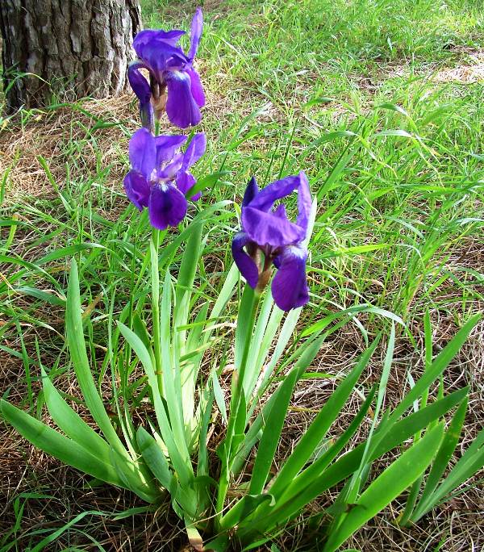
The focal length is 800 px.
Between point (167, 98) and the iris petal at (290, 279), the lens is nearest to the iris petal at (290, 279).
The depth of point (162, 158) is 0.801 m.
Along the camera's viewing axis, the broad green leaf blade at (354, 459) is 0.763 m out.
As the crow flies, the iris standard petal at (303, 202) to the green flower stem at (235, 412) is 0.226 m.
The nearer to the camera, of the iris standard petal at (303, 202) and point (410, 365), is the iris standard petal at (303, 202).
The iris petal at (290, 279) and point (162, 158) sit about 0.205 m from each other.
